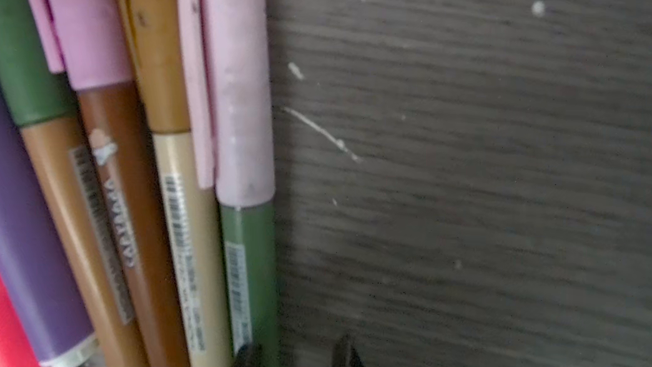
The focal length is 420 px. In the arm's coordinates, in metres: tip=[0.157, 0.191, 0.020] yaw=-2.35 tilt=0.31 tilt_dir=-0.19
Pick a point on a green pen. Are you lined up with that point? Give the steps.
Green pen: pixel (254, 264)
Spot straight below the gripper: (307, 322)
Error right in the image ≈ -0.011 m
Error up in the image ≈ 0.020 m
Image right, in the arm's axes = (cos(yaw), sin(yaw)) = (cos(-2.35), sin(-2.35)) = (-0.703, -0.711)
Image up, in the arm's axes = (-sin(yaw), cos(yaw)) = (0.711, -0.703)
Move = error right · image right + error up · image up = -0.011 · (-0.703, -0.711) + 0.020 · (0.711, -0.703) = (0.022, -0.006) m
Goal = tip + move = (0.157, 0.191) + (0.022, -0.006) = (0.179, 0.185) m
Length of the move = √(0.022² + (-0.006)²) = 0.023 m
Lined up (within 0.02 m)? 0.023 ≥ 0.02, so no
